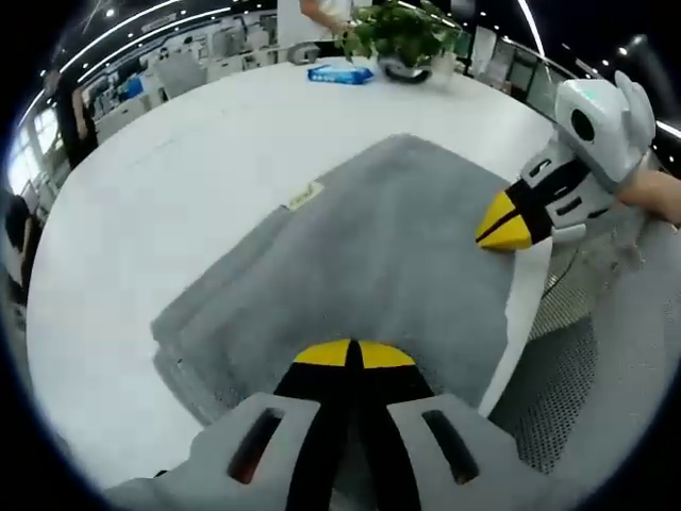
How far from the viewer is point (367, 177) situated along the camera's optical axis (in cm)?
21.5

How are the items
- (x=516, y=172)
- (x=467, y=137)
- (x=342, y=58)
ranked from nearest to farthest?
(x=516, y=172) → (x=467, y=137) → (x=342, y=58)

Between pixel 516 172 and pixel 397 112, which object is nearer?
pixel 516 172

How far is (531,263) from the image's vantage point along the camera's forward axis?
17.1 centimetres

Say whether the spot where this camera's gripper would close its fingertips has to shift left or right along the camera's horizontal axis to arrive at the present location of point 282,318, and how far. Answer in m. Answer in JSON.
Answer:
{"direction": "left", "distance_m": 0.036}

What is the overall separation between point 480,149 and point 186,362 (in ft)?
1.457

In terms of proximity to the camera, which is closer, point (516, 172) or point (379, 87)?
point (516, 172)

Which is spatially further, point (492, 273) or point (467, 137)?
point (467, 137)

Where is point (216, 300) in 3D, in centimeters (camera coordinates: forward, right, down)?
(12.6, -8.6, 3.4)

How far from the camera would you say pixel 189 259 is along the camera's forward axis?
0.494ft

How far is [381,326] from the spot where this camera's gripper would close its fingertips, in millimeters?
23

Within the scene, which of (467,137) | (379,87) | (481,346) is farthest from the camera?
(379,87)

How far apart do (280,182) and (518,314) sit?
0.247 metres

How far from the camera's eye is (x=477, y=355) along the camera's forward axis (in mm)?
117

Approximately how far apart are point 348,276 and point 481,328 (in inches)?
3.93

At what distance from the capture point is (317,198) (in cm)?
19.5

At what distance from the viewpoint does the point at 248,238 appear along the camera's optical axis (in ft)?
0.541

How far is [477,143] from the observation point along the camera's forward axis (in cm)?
31.8

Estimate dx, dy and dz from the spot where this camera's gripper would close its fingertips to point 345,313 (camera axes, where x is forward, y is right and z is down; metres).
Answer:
(0.007, 0.000, -0.011)

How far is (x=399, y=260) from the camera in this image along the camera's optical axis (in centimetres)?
15.7

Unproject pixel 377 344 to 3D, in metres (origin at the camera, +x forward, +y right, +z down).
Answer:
(0.103, 0.014, 0.047)

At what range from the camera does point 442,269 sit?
154mm

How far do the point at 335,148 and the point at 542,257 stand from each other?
270mm

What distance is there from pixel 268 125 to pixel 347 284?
0.940 ft

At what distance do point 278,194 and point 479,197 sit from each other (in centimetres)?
20.9

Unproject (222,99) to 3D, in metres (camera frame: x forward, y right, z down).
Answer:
(0.417, -0.322, -0.378)

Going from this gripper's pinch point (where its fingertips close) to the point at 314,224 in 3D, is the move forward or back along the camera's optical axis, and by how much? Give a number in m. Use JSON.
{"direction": "forward", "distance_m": 0.048}
